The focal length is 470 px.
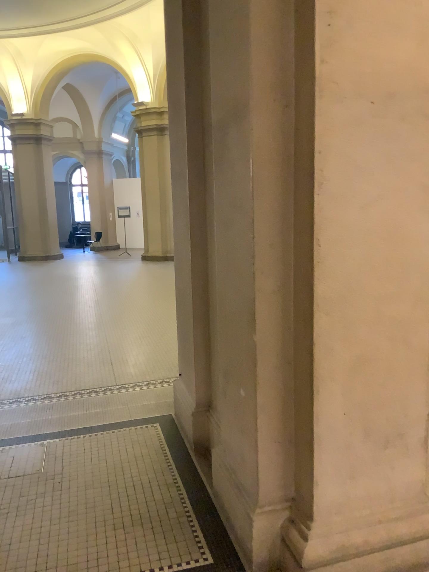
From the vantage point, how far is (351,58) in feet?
5.58

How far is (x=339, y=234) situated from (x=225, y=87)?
0.84 metres

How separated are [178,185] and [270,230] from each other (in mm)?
1252

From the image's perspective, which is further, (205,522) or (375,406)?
(205,522)

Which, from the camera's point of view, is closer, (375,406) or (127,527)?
(375,406)

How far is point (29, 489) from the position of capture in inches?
104

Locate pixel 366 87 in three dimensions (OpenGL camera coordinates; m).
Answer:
(0.56, 0.70, -1.73)

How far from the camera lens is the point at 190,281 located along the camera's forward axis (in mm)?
2961

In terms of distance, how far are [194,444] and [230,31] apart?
7.77 feet

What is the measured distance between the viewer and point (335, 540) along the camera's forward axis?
1.90 m

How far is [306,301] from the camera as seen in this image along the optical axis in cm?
191

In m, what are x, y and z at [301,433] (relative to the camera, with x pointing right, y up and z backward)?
(0.38, -0.66, -2.02)

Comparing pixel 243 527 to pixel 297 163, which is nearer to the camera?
pixel 297 163

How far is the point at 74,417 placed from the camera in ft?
11.7

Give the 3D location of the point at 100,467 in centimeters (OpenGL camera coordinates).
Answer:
(-68, -113, -287)

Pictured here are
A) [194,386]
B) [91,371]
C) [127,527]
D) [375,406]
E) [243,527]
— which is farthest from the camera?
[91,371]

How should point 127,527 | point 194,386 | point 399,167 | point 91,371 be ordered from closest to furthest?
point 399,167, point 127,527, point 194,386, point 91,371

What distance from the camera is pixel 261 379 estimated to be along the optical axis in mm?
1991

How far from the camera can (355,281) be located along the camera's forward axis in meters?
1.83

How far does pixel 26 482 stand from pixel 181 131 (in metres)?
2.26

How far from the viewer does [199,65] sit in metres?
2.77

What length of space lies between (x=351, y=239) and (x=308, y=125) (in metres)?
0.46

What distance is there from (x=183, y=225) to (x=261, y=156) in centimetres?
116
